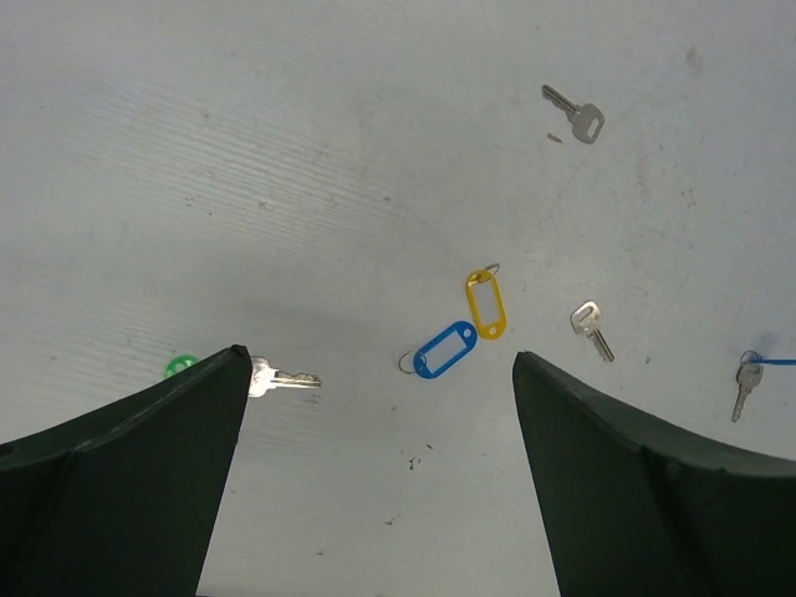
Prompt: If the aim is to nudge the mid key located at (x=593, y=330) so it ends up nearer the blue tag located at (x=445, y=350), should the gripper contact the mid key located at (x=593, y=330) on its left or right side from the camera's perspective?
Response: Right

Prompt: If this photo were turned upside down, which would then appear lower in it: the back key located at (x=575, y=116) or the blue tag located at (x=445, y=350)?
Response: The back key

Prompt: Would taping a card over the left half of the image leave the mid key located at (x=593, y=330) mostly uncovered?
Response: Yes

Prompt: Is the back key located at (x=575, y=116) more or less of a hazard to an arm working on the right side of the view than to one on the left?
Response: More

